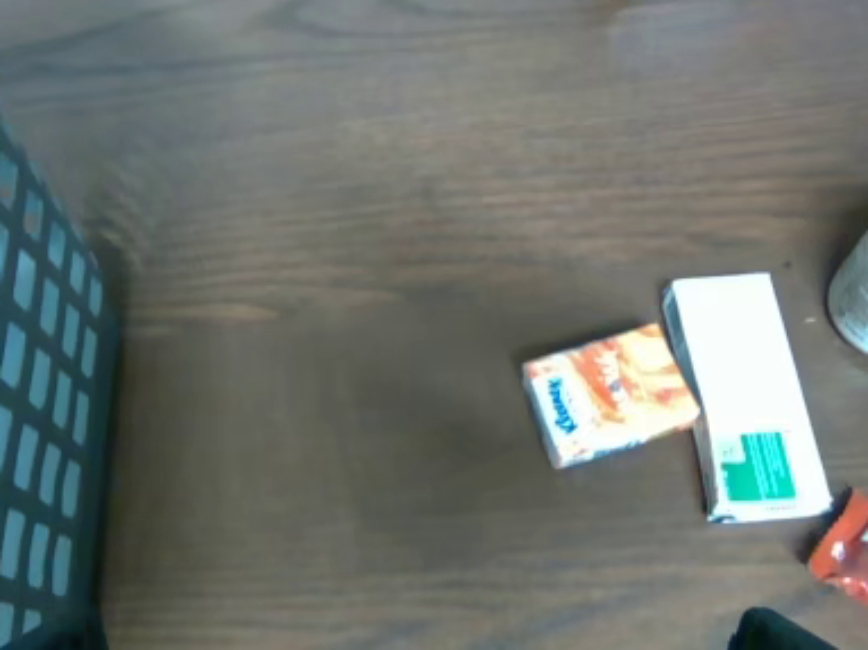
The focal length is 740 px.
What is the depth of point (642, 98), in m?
0.46
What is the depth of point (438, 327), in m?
0.42
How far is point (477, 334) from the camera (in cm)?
41.3
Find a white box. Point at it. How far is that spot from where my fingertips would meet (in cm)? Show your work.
Where the fingertips would meet: at (408, 648), depth ~ 9.5 cm
White box: at (764, 485), depth ~ 34.0 cm
Forward = object depth - fingertip depth = 34.0 - 9.5 = 24.5 cm
Right of the fingertips ~ 16.3 cm
Down from the fingertips ~ 1.2 cm
Total distance = sqrt(forward**2 + right**2 + down**2) = sqrt(24.5**2 + 16.3**2 + 1.2**2) = 29.5 cm
